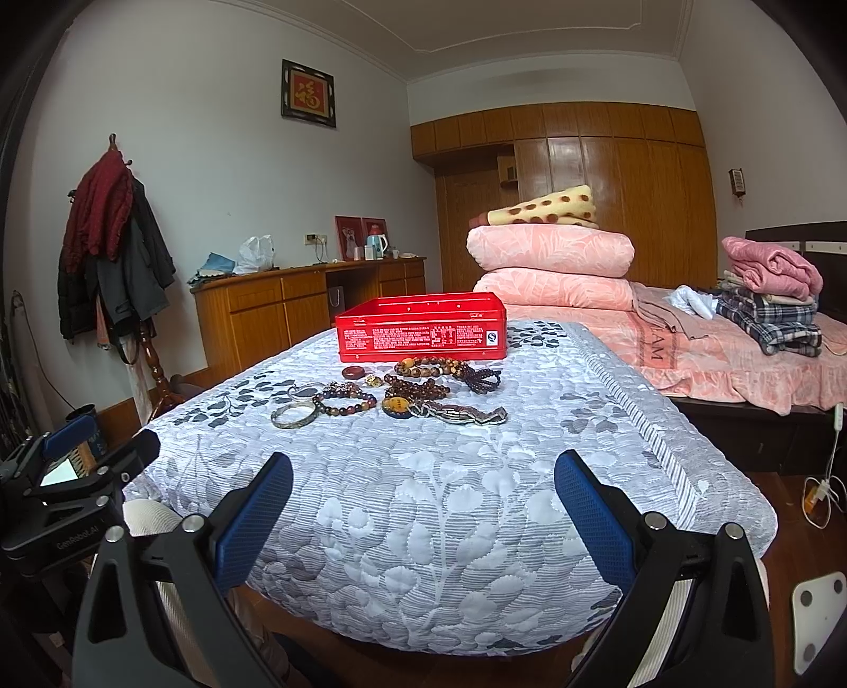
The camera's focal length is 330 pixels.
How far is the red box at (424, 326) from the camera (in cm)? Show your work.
True size ≈ 23.6 cm
Opposite edges: (337, 328), (505, 325)
Size in pixels = √((505 - 337)² + (328 - 325)²) = 168 px
Distance = focal length × true size / size in pixels = 330 × 23.6 / 168 = 46.4 cm
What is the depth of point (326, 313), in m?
2.13
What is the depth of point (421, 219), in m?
3.99
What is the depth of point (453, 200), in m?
4.15
